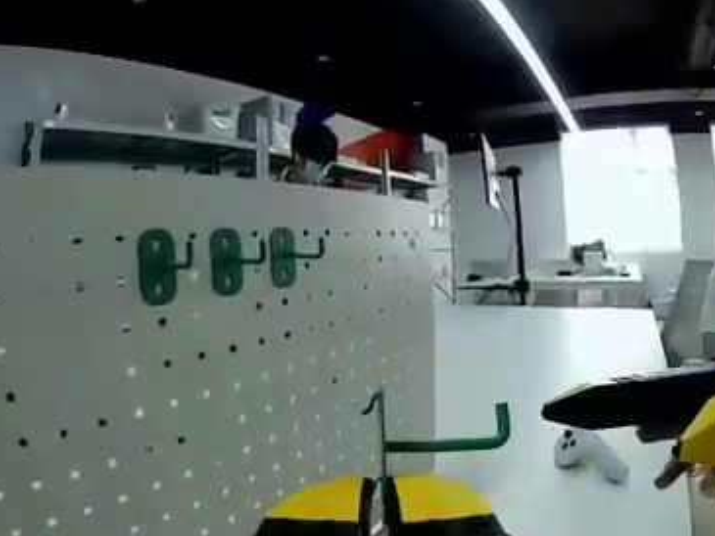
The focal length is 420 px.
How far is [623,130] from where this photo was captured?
4632 mm

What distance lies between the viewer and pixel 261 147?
268.8 centimetres

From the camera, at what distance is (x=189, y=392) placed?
0.241 metres

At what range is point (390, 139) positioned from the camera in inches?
195.76

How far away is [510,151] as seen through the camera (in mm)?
5397

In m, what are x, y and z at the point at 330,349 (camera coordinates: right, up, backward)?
(-0.024, -0.069, -0.350)

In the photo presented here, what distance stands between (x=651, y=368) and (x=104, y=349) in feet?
3.554

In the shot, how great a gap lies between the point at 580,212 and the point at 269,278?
5650 millimetres

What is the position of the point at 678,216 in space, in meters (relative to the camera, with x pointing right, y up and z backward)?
(4.252, 0.737, -4.269)

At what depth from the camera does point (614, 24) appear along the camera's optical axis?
266.7cm

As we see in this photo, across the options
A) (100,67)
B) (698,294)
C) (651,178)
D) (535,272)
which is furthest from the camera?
(651,178)

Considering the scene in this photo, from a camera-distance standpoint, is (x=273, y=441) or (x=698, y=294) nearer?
(x=273, y=441)

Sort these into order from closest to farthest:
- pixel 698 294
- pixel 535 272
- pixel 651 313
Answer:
pixel 698 294 → pixel 651 313 → pixel 535 272

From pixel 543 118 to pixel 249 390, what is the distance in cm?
585.6

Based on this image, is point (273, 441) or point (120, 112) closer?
point (273, 441)

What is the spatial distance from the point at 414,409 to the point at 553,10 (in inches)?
137.84

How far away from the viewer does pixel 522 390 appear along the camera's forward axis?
824 millimetres

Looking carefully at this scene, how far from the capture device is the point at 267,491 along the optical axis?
0.938ft

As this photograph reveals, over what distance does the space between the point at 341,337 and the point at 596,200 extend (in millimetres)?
5629

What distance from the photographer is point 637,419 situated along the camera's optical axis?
0.183 meters

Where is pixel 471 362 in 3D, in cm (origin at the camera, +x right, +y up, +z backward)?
(30.5, -25.5, -106.7)

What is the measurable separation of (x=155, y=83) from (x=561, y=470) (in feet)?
10.601

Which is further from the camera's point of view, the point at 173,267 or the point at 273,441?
the point at 273,441
